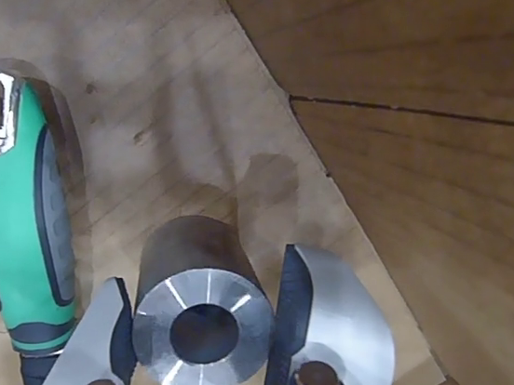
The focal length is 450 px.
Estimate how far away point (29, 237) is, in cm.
12.9
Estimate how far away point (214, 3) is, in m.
0.13
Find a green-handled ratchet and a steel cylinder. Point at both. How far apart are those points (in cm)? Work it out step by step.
Green-handled ratchet: at (17, 219), depth ≈ 12.6 cm
Steel cylinder: at (200, 330), depth ≈ 10.9 cm
Offset across the image ≈ 5.9 cm
Depth offset = 12.6 - 10.9 = 1.7 cm
Distance = sqrt(offset across the image^2 + depth offset^2) = sqrt(5.9^2 + 1.7^2) = 6.1 cm
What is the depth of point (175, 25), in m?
0.14
